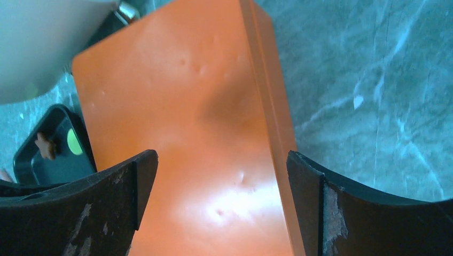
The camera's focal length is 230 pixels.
What is the remaining forward travel for the fingers to reach the green round seen at x=75, y=141? (in cm) 13.9cm
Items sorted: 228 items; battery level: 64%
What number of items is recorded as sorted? 228 items
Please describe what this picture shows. An orange box-like object lies between two black gripper fingers on a dark, marbled blue-green surface, with a white object and a dark container holding small items at the left.
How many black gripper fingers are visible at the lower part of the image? Two
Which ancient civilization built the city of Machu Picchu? The Inca civilization
The green round seen at x=75, y=141, left of the hand or right of it? left
